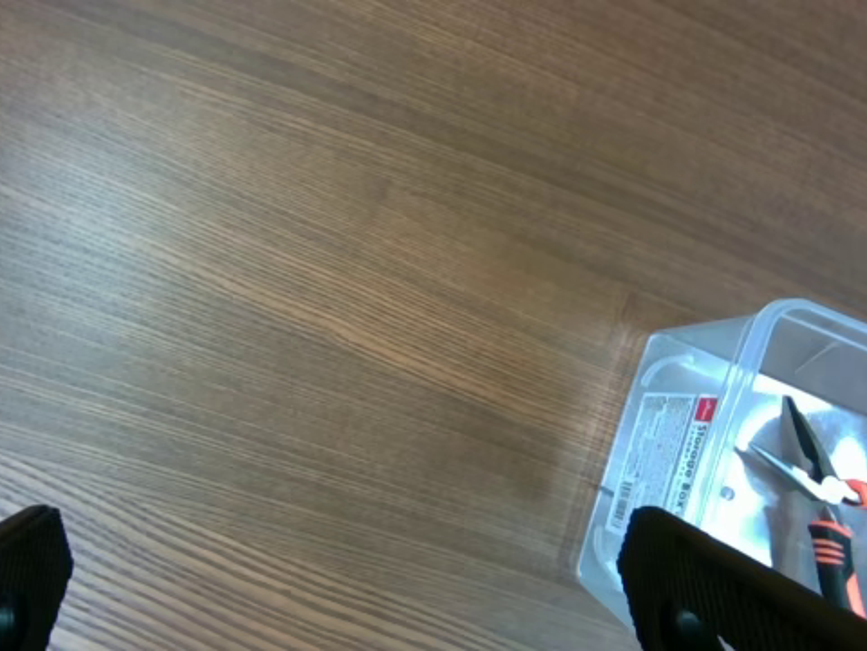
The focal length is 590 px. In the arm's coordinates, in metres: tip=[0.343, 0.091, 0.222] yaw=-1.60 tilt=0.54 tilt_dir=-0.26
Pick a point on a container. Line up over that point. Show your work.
Container: at (719, 369)
Where the gripper would land: (292, 414)
Gap right in the image ≈ 0.200 m
Gap up in the image ≈ 0.027 m
Image right, in the arm's axes = (cos(yaw), sin(yaw)) = (cos(-1.60), sin(-1.60)) = (-0.029, -1.000)
Image up, in the arm's axes = (-sin(yaw), cos(yaw)) = (1.000, -0.029)
Move = gap right × image right + gap up × image up = 0.200 × (-0.029, -1.000) + 0.027 × (1.000, -0.029) = (0.021, -0.201) m
New position = tip + move = (0.343, 0.091) + (0.021, -0.201) = (0.364, -0.110) m
Length of the move = √(0.021² + (-0.201)²) = 0.202 m
Lined up before the move (within 0.02 m)? 0.202 ≥ 0.02, so no
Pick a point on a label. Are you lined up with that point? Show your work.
Label: at (676, 415)
Where the gripper would land: (292, 414)
Gap right in the image ≈ 0.194 m
Gap up in the image ≈ 0.003 m
Image right, in the arm's axes = (cos(yaw), sin(yaw)) = (cos(-1.60), sin(-1.60)) = (-0.029, -1.000)
Image up, in the arm's axes = (-sin(yaw), cos(yaw)) = (1.000, -0.029)
Move = gap right × image right + gap up × image up = 0.194 × (-0.029, -1.000) + 0.003 × (1.000, -0.029) = (-0.003, -0.194) m
New position = tip + move = (0.343, 0.091) + (-0.003, -0.194) = (0.340, -0.103) m
Length of the move = √((-0.003)² + (-0.194)²) = 0.194 m
Lined up (within 0.02 m)? 0.194 ≥ 0.02, so no
